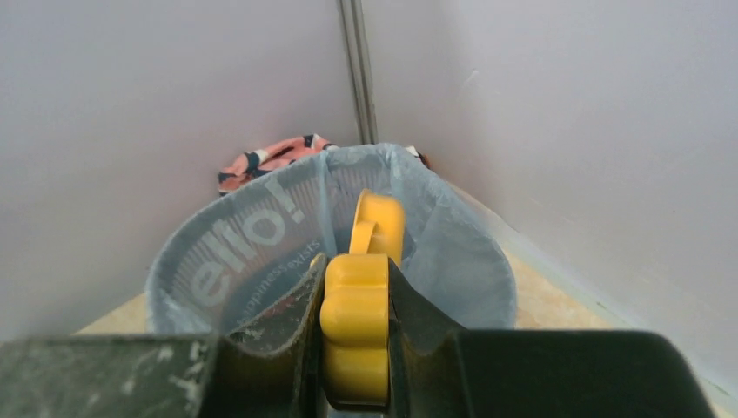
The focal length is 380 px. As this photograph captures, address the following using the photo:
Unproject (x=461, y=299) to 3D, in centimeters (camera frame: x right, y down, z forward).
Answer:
(6.8, 6.4, 27.7)

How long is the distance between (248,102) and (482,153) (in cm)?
40.4

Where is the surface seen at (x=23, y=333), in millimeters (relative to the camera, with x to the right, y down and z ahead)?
(-571, 202, 615)

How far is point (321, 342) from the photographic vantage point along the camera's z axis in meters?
0.115

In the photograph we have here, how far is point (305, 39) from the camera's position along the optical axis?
2.110ft

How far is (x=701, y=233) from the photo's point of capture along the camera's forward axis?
400 mm

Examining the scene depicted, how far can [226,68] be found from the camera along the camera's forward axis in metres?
0.590

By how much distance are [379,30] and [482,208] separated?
362 mm

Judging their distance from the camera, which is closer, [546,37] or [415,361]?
[415,361]

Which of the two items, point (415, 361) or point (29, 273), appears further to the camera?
point (29, 273)

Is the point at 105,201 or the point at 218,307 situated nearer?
the point at 218,307

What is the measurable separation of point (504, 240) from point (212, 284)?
477mm

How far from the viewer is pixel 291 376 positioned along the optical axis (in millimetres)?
67

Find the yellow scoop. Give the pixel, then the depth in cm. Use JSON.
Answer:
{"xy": [355, 322], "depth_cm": 10.9}

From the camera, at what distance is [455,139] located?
2.134 feet

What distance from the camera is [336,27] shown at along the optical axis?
667 mm

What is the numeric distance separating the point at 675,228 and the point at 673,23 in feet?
0.723

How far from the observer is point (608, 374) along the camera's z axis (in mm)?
32
